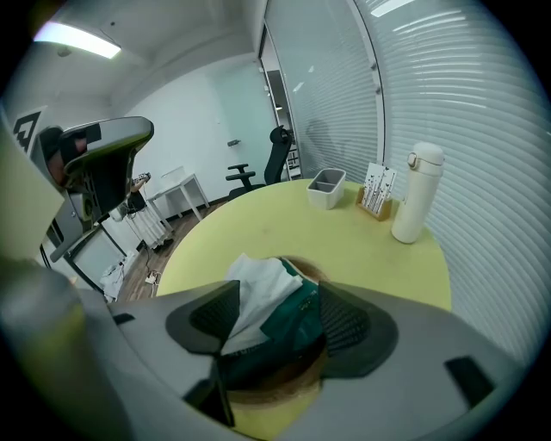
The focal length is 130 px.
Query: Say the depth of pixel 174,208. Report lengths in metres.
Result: Its depth is about 2.085 m.
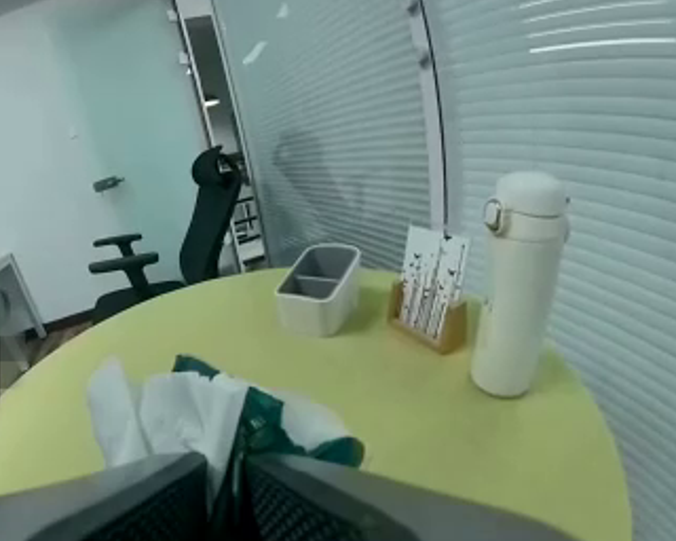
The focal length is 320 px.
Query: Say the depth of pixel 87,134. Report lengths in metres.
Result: Its depth is about 1.519 m.
